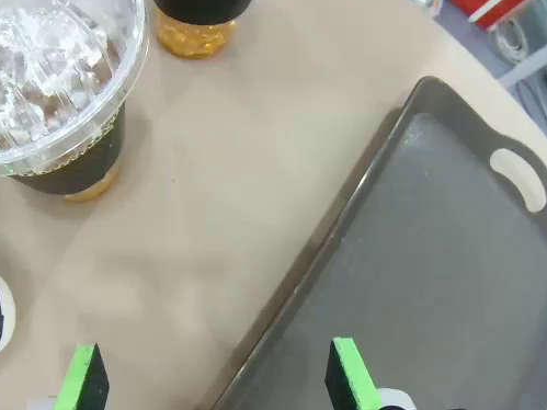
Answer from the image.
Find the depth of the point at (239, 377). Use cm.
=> 20.8 cm.
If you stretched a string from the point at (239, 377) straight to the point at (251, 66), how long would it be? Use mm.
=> 216 mm.
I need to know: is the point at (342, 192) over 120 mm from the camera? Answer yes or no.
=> Yes.
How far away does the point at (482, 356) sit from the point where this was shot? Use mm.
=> 293 mm.
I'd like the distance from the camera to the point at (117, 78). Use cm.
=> 9.4 cm.
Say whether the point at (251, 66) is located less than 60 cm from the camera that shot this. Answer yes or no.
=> Yes.
